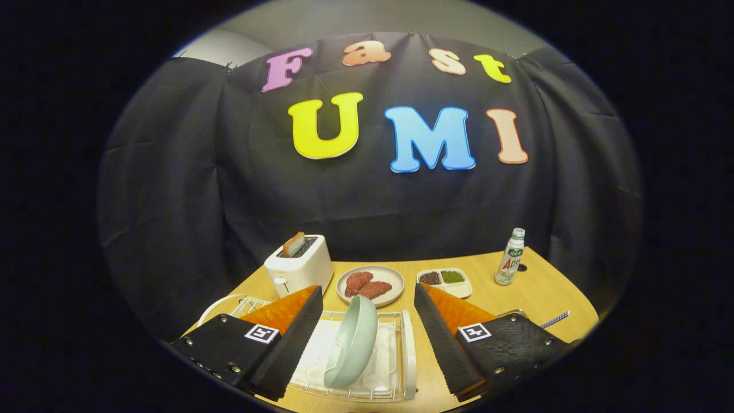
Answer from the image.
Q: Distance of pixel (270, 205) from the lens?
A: ~73.4 centimetres
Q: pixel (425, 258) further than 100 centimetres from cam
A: no
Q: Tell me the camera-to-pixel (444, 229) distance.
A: ~73.9 centimetres
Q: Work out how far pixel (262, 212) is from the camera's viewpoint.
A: ~74.3 centimetres
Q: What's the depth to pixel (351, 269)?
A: ~57.1 centimetres
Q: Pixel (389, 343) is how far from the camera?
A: ~28.6 centimetres
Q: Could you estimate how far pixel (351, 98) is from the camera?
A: ~63.3 centimetres
